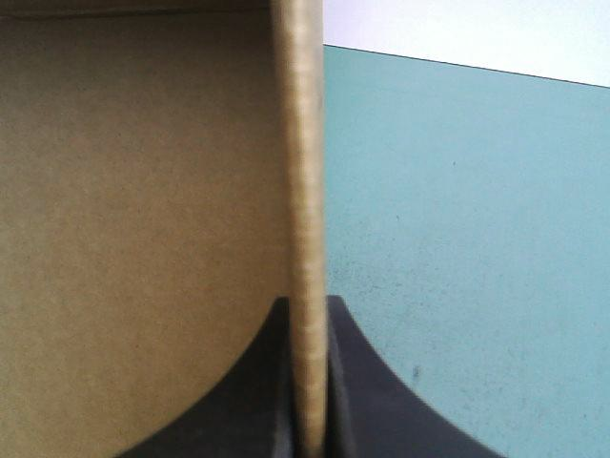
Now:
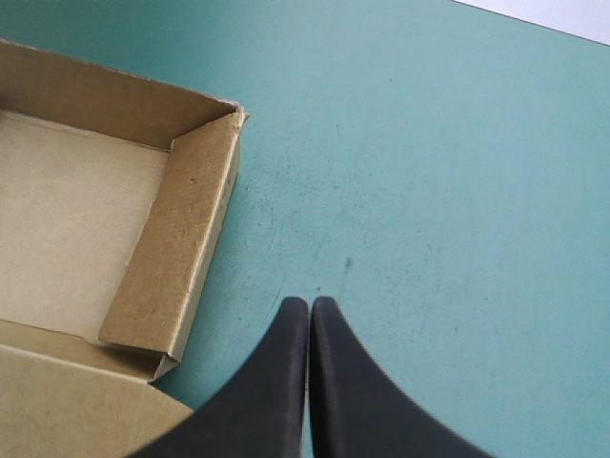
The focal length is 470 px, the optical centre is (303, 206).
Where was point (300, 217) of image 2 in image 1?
[361, 319]
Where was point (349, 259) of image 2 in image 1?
[417, 367]
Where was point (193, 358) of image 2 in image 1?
out of view
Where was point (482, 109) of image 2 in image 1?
[563, 188]
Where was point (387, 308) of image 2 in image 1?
[464, 428]
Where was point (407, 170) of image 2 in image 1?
[478, 262]
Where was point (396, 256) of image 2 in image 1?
[471, 363]
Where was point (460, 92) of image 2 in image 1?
[535, 171]
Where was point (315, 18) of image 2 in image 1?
[372, 108]
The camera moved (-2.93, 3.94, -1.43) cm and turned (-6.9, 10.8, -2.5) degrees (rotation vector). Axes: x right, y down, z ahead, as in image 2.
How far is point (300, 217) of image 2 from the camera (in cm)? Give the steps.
Match in image 1: (361, 319)
Lens distortion: small
Without the rotation = (361, 319) rotated by (6.9, -10.8, 2.5) degrees = (268, 260)
Shift in y = 260 - 217 = 43 px
Pixels from centre = 260 - 206 = 54 px
Depth = (focal length * move down - pixels from centre * move ahead) / shift = (470 * 3.94 - 54 * (-1.43)) / 43 = (1851.8 - (-77.22)) / 43 = 1929.02 / 43 = 44.9 cm
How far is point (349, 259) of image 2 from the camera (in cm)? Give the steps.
Match in image 1: (417, 367)
Lens distortion: small
Without the rotation = (417, 367) rotated by (6.9, -10.8, 2.5) degrees = (319, 305)
Shift in y = 305 - 259 = 46 px
Pixels from centre = 305 - 206 = 99 px
Depth = (focal length * move down - pixels from centre * move ahead) / shift = (470 * 3.94 - 99 * (-1.43)) / 46 = (1851.8 - (-141.57)) / 46 = 1993.37 / 46 = 43.3 cm
